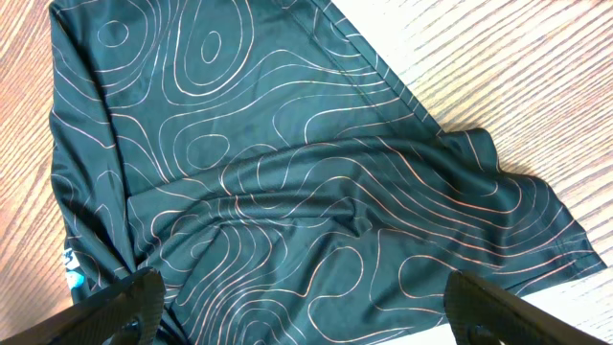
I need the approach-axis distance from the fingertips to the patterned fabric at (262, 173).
roughly 16.6cm
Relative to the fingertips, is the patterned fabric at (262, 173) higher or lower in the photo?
higher
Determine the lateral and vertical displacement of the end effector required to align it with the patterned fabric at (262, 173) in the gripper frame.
3.5cm left and 4.0cm down
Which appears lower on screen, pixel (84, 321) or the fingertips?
pixel (84, 321)
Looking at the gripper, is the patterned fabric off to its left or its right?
left
